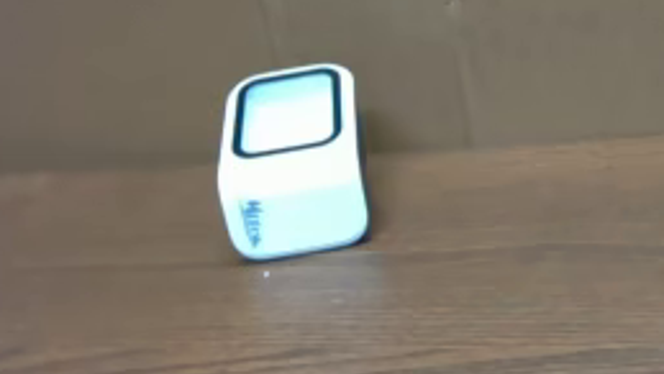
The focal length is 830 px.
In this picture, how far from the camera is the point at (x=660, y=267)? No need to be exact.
Approximately 17 inches.

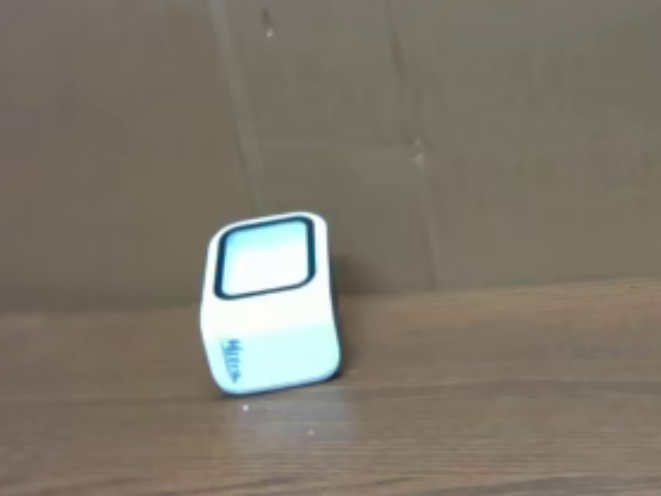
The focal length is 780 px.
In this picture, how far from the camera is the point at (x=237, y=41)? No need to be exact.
Approximately 25 inches.

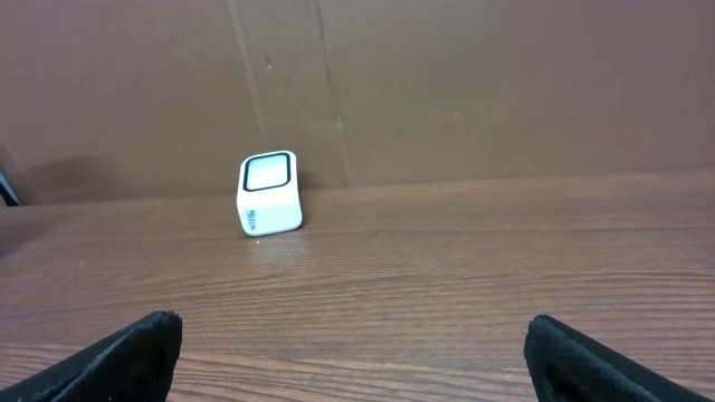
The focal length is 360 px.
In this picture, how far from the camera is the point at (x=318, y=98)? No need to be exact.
Approximately 24 inches.

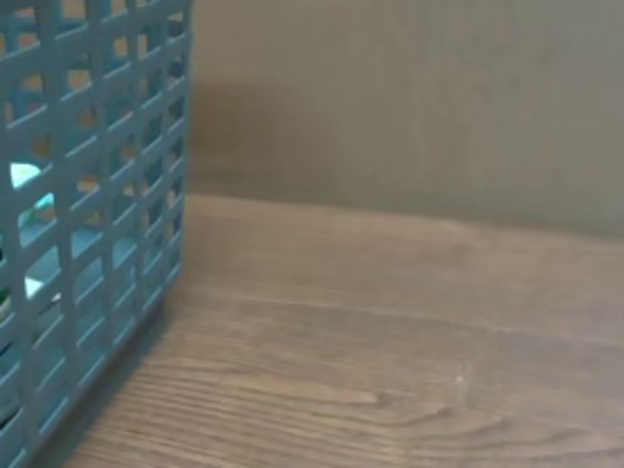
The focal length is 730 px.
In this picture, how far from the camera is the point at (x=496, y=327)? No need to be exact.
Approximately 19 inches.

